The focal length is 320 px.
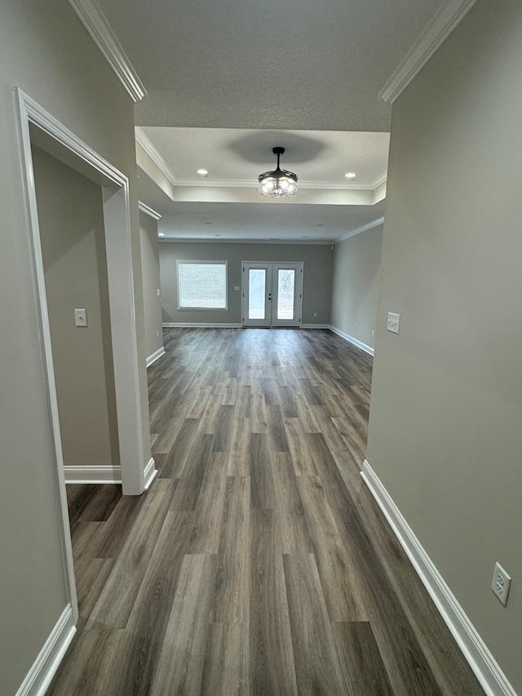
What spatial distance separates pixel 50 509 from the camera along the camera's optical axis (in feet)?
3.84

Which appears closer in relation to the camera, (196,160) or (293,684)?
(293,684)

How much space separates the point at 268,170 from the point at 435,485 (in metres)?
3.96

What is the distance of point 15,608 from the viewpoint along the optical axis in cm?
100

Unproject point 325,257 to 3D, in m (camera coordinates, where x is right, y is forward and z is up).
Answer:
(1.84, 9.30, 2.60)

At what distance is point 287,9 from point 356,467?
108 inches

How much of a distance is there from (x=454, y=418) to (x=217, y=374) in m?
3.93

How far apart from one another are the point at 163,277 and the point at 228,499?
318 inches

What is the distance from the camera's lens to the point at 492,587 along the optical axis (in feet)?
3.76

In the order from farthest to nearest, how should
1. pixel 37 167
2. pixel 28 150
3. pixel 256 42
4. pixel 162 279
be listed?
pixel 162 279 > pixel 37 167 > pixel 256 42 > pixel 28 150

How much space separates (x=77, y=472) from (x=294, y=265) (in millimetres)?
8032

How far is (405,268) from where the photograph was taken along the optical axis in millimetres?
1850

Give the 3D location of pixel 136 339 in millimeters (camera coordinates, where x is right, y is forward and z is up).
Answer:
(-798, 2080, 58)

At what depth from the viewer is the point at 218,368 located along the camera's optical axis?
5.36 m

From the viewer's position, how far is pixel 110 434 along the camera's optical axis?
226 cm

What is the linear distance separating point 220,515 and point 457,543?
1279 mm

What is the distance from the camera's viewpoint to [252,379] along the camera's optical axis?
15.7ft

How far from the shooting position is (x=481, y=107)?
121 centimetres

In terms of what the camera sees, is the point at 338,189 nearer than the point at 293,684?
No

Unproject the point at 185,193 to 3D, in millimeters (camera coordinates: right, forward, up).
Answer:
(-1088, 4676, 2224)

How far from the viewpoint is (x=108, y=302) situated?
2070 mm

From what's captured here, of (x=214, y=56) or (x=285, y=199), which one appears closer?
(x=214, y=56)

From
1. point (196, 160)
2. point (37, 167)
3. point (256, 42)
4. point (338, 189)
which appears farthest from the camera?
point (338, 189)
